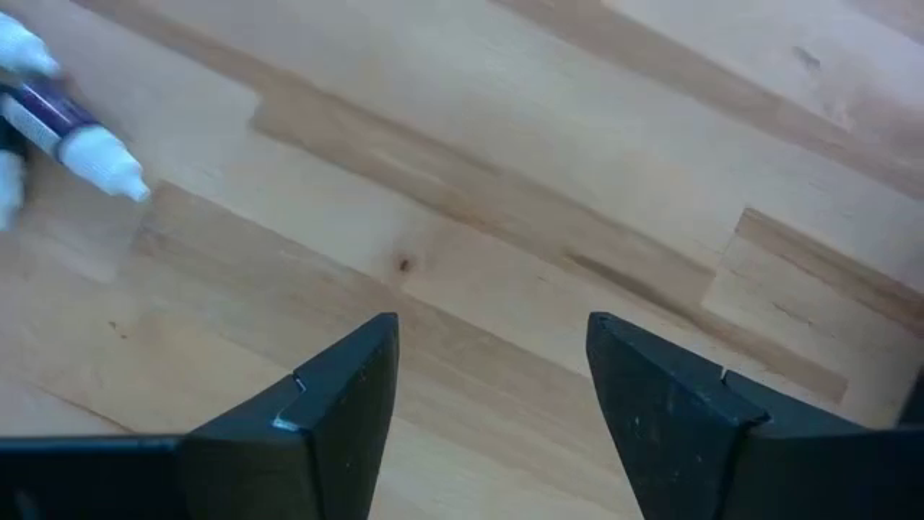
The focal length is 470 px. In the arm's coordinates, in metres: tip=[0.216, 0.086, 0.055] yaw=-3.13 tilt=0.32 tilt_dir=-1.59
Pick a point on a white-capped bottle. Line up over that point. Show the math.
White-capped bottle: pixel (26, 58)
Going straight down, the gripper lands at: (486, 300)
Gap right in the picture ~ -0.153 m
Gap up in the picture ~ 0.082 m
Picture right, in the arm's axes = (cos(yaw), sin(yaw)) = (cos(-3.13), sin(-3.13)) = (-1.000, -0.012)
Picture up, in the arm's axes = (-sin(yaw), cos(yaw)) = (0.012, -1.000)
Move = gap right * picture right + gap up * picture up = -0.153 * (-1.000, -0.012) + 0.082 * (0.012, -1.000) = (0.154, -0.080) m
Goal = tip + move = (0.216, 0.086) + (0.154, -0.080) = (0.370, 0.006) m
Length of the move = sqrt(0.154**2 + (-0.080)**2) = 0.174 m
Lined up before moving (within 0.02 m)? 0.174 >= 0.02, so no
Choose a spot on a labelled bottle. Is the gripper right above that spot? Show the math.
Labelled bottle: pixel (44, 113)
Going straight down, the gripper lands at: (486, 300)
Gap right in the picture ~ -0.145 m
Gap up in the picture ~ 0.064 m
Picture right, in the arm's axes = (cos(yaw), sin(yaw)) = (cos(-3.13), sin(-3.13)) = (-1.000, -0.012)
Picture up, in the arm's axes = (-sin(yaw), cos(yaw)) = (0.012, -1.000)
Move = gap right * picture right + gap up * picture up = -0.145 * (-1.000, -0.012) + 0.064 * (0.012, -1.000) = (0.146, -0.062) m
Goal = tip + move = (0.216, 0.086) + (0.146, -0.062) = (0.362, 0.024) m
Length of the move = sqrt(0.146**2 + (-0.062)**2) = 0.159 m
Lined up (within 0.02 m)? 0.159 >= 0.02, so no
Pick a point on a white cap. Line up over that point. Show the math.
White cap: pixel (94, 153)
Going straight down, the gripper lands at: (486, 300)
Gap right in the picture ~ -0.131 m
Gap up in the picture ~ 0.051 m
Picture right, in the arm's axes = (cos(yaw), sin(yaw)) = (cos(-3.13), sin(-3.13)) = (-1.000, -0.012)
Picture up, in the arm's axes = (-sin(yaw), cos(yaw)) = (0.012, -1.000)
Move = gap right * picture right + gap up * picture up = -0.131 * (-1.000, -0.012) + 0.051 * (0.012, -1.000) = (0.132, -0.049) m
Goal = tip + move = (0.216, 0.086) + (0.132, -0.049) = (0.348, 0.037) m
Length of the move = sqrt(0.132**2 + (-0.049)**2) = 0.141 m
Lined up before moving (within 0.02 m)? 0.141 >= 0.02, so no
